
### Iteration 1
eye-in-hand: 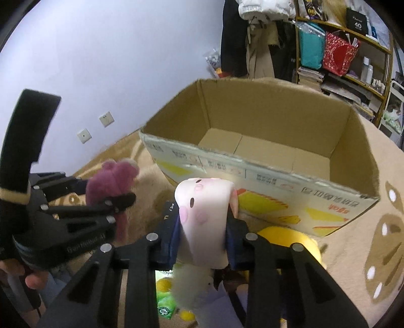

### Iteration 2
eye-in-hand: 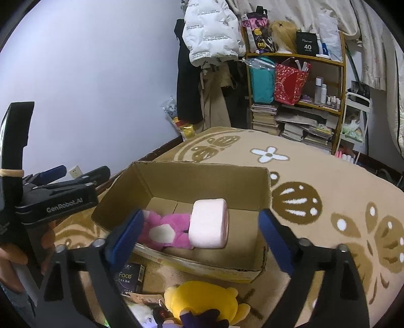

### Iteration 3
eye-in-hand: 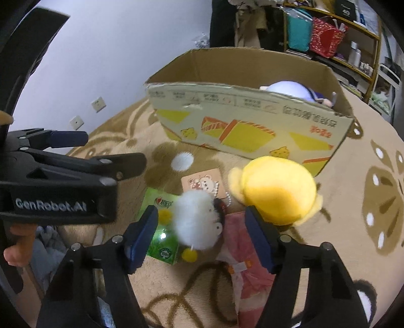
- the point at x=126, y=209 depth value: 196 millimeters
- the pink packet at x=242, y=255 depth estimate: 130 millimeters
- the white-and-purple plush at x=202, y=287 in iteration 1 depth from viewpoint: 106 millimeters
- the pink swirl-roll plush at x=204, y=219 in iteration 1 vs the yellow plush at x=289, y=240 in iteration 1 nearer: The pink swirl-roll plush
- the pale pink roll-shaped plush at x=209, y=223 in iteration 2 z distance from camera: 220 millimeters
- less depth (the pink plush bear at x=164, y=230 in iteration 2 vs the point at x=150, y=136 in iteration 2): The pink plush bear at x=164, y=230 in iteration 2
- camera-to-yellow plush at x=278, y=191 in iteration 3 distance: 135 millimeters
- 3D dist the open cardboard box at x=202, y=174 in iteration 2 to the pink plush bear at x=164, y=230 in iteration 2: 113 millimeters
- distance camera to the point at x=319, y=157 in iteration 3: 145 millimeters
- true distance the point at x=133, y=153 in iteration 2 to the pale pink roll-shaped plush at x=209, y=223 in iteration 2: 1138 millimeters
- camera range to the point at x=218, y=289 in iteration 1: 100 millimeters
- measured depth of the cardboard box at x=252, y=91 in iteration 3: 121 millimeters
